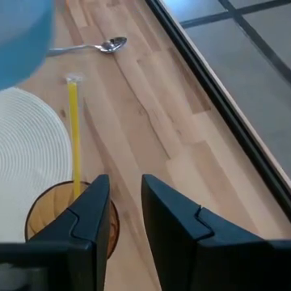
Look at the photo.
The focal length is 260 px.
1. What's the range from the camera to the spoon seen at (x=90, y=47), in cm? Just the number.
55.8
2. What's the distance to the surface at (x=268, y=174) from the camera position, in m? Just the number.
0.454
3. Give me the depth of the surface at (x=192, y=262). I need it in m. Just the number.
0.066
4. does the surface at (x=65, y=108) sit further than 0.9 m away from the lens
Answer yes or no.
No
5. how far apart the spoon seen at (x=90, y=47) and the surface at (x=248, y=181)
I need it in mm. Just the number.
405
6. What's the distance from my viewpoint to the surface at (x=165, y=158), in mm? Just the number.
458
